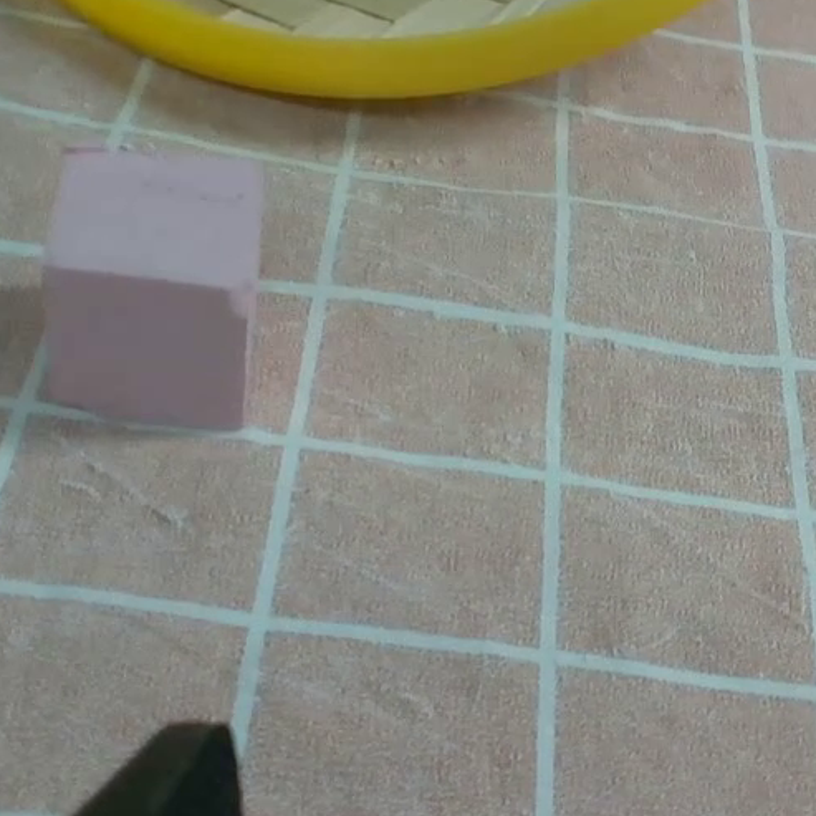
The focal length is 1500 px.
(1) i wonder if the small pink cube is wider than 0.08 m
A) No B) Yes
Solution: A) No
